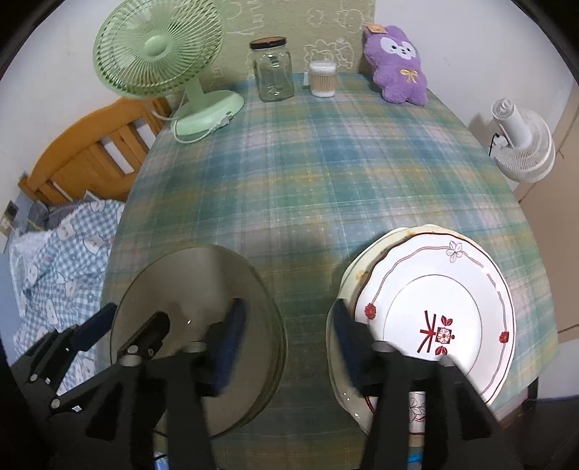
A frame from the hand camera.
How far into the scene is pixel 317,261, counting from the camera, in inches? The camera is 9.1 inches from pixel 317,261.
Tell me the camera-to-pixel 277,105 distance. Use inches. That's 15.2 inches.
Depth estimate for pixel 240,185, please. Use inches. It's about 11.4 inches away.
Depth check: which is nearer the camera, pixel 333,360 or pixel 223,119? Pixel 333,360 sits closer.
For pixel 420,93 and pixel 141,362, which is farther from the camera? pixel 420,93
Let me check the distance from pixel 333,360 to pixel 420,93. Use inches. Just about 20.7 inches.
